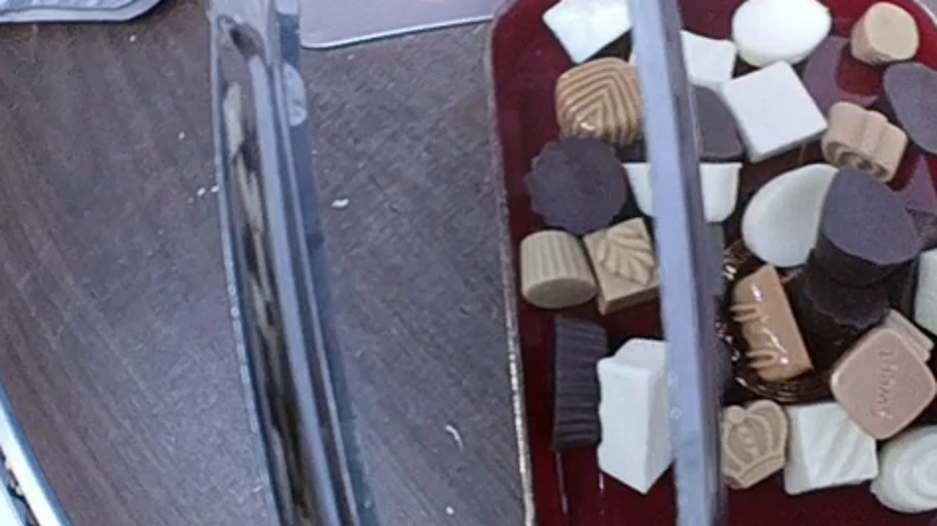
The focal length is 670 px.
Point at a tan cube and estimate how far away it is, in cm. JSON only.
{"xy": [621, 250], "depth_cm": 18.7}
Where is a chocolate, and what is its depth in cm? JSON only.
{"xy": [578, 186], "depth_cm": 18.9}
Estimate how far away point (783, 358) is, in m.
0.17
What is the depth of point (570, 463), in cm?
19.2
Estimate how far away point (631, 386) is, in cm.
16.3
